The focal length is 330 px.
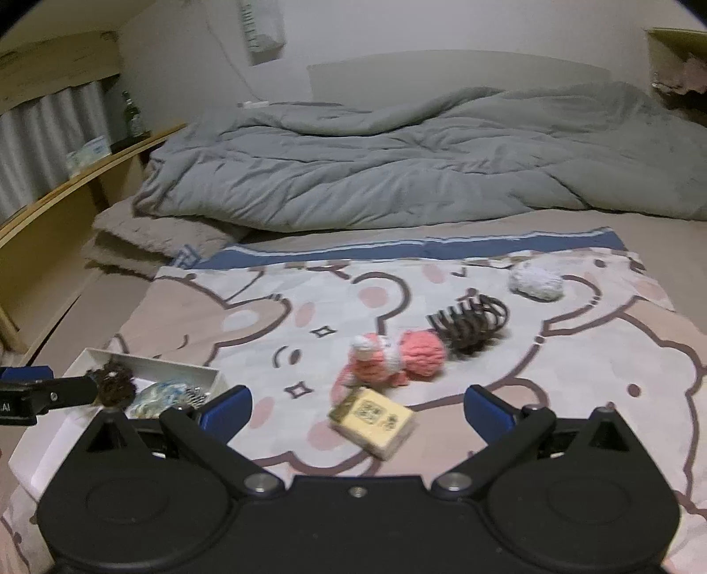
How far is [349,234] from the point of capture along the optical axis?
0.713 m

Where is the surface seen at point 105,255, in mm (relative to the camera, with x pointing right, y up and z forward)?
(-718, 150, 721)

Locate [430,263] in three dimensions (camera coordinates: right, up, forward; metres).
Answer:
(0.113, 0.073, 0.522)

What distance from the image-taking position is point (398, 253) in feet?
1.901

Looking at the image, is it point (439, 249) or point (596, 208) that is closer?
point (439, 249)

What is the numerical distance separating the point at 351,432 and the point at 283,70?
3.983 ft

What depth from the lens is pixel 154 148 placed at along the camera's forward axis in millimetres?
985

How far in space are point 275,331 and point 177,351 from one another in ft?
0.594

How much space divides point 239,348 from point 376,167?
52.7cm

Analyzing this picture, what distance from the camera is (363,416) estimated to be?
315 millimetres

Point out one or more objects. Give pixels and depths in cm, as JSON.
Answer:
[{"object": "grey duvet", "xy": [398, 168], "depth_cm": 70.2}, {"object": "yellow packet", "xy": [372, 420], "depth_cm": 31.0}]

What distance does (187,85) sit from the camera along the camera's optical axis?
97.8 cm

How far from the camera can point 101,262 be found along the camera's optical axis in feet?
2.366

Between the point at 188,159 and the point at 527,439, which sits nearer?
the point at 527,439

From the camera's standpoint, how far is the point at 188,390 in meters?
0.359

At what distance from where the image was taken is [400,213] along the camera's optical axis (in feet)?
2.272

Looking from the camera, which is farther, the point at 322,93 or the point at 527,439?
the point at 322,93

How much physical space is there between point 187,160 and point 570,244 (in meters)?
0.851
